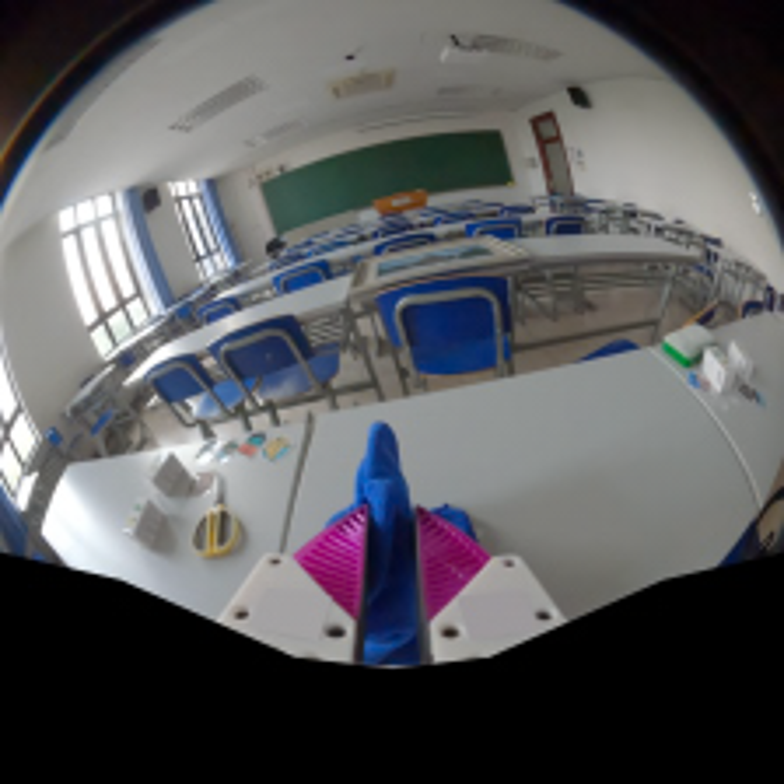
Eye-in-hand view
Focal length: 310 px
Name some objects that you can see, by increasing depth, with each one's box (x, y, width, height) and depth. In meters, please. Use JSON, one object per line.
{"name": "yellow scissors", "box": [192, 476, 50, 80], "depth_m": 0.324}
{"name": "small colorful card", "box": [262, 438, 28, 24], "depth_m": 0.444}
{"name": "blue chair", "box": [374, 276, 140, 120], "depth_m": 0.887}
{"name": "blue chair", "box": [210, 315, 130, 109], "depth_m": 1.066}
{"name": "blue chair", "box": [147, 354, 109, 84], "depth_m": 1.080}
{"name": "blue chair", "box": [546, 217, 38, 17], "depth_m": 1.538}
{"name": "blue chair", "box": [466, 217, 59, 25], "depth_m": 1.601}
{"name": "blue chair", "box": [374, 231, 64, 25], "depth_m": 1.631}
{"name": "blue chair", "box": [196, 298, 46, 28], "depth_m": 1.728}
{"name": "blue chair", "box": [273, 262, 59, 32], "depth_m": 1.783}
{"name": "blue curtain", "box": [200, 178, 42, 88], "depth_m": 4.616}
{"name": "green chalkboard", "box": [262, 130, 249, 104], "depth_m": 5.055}

